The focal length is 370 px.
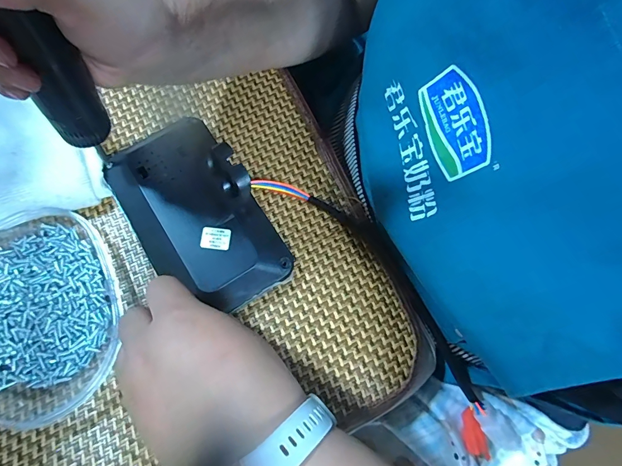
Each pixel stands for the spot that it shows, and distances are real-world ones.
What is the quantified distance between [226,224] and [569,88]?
8.03 inches

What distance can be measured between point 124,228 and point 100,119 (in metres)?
0.091

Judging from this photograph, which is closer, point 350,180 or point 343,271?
point 343,271

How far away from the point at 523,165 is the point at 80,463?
0.310m

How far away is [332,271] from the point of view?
285 mm

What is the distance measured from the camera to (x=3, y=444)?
0.221 m

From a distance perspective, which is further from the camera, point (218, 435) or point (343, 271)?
point (343, 271)

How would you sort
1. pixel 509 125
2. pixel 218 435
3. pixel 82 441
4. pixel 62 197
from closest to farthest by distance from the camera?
pixel 218 435 < pixel 509 125 < pixel 82 441 < pixel 62 197

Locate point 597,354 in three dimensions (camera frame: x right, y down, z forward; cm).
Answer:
(11.8, 5.1, 16.5)

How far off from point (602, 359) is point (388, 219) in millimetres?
128

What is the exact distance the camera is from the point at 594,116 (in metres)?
0.164

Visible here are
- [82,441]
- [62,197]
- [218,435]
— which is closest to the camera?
[218,435]

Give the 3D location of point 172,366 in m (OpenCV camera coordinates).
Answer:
(-0.066, 0.063, 0.169)

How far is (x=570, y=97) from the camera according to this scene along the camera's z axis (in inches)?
6.78

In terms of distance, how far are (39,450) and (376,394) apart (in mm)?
225

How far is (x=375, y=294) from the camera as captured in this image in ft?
0.924

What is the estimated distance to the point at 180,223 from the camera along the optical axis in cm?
25.9

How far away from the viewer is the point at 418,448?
285 mm

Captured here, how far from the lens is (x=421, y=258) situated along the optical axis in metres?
0.228

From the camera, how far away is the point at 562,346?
0.573ft

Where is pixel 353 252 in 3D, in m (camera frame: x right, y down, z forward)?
(0.032, 0.015, 0.292)

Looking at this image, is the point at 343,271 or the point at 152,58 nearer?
the point at 152,58

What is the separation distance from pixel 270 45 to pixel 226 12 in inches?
1.79
